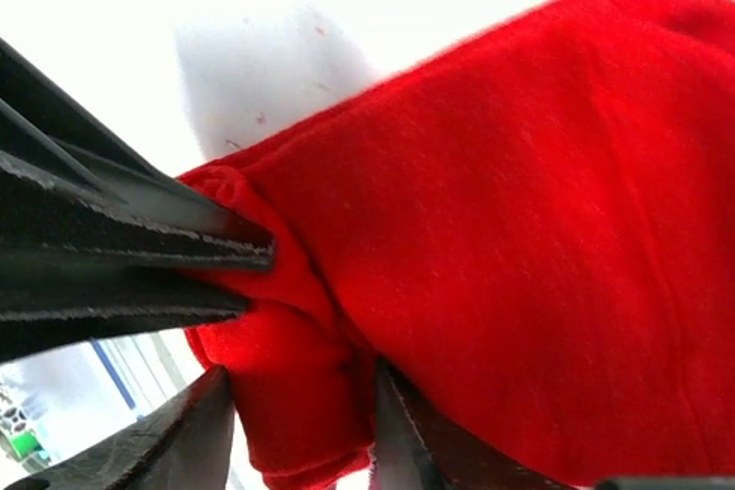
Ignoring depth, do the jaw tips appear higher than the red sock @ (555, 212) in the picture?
nope
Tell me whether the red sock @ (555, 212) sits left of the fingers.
nope
